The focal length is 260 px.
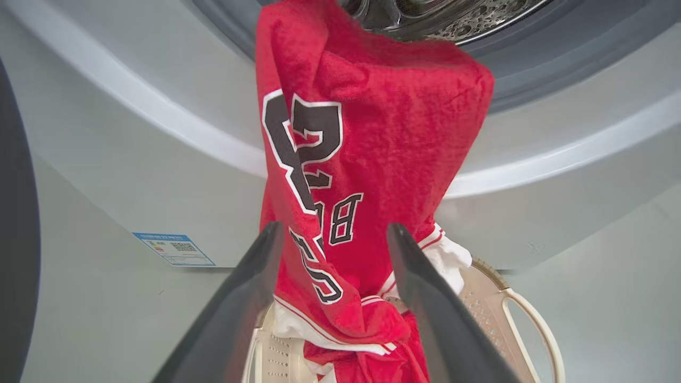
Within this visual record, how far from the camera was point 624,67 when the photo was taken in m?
0.157

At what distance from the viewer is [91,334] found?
0.987ft

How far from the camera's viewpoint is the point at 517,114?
0.193 metres

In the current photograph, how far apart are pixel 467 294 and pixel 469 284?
1.4 cm

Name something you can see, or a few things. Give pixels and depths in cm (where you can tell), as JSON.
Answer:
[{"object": "grey seal", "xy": [558, 68], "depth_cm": 16.0}, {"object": "jersey", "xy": [372, 132], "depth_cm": 16.7}, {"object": "washing machine door", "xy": [13, 223]}]

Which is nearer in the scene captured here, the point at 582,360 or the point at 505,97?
the point at 505,97

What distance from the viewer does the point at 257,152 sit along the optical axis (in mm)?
214

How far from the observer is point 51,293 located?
1.022ft

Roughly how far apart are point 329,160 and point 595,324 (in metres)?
0.528

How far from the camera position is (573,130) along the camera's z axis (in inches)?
7.77

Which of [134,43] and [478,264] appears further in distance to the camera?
[478,264]

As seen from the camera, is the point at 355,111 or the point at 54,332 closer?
the point at 355,111

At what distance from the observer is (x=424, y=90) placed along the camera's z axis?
6.05 inches

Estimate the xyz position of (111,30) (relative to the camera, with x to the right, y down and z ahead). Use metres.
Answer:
(-0.127, -0.087, 0.138)

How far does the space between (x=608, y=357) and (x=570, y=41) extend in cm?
49.2

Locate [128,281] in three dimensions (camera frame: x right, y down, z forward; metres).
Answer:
(-0.282, 0.129, 0.339)

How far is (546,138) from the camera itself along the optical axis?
0.675ft
